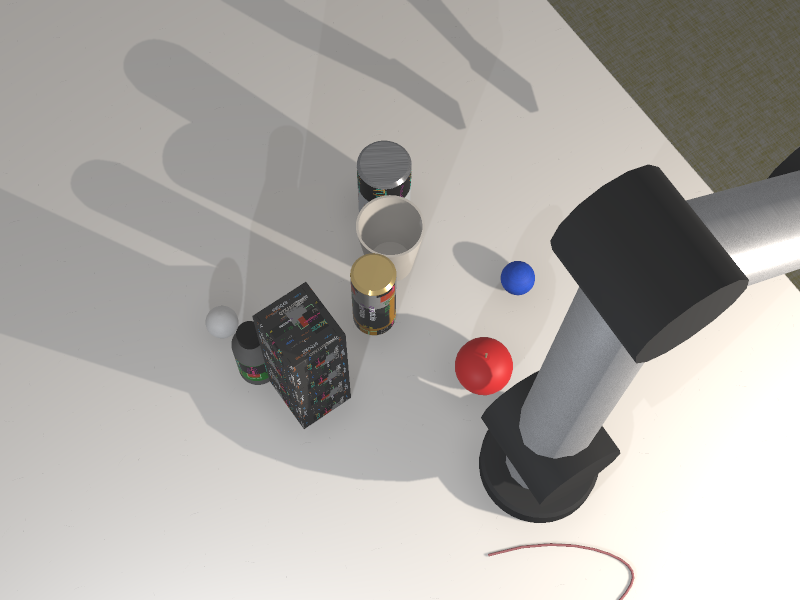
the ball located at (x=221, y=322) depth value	1.5 meters.
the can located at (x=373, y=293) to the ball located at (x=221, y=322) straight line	0.2 meters.
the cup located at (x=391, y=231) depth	1.5 meters.
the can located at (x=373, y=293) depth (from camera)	1.4 meters.
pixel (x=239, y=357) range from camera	1.4 meters.
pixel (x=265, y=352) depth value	1.4 meters.
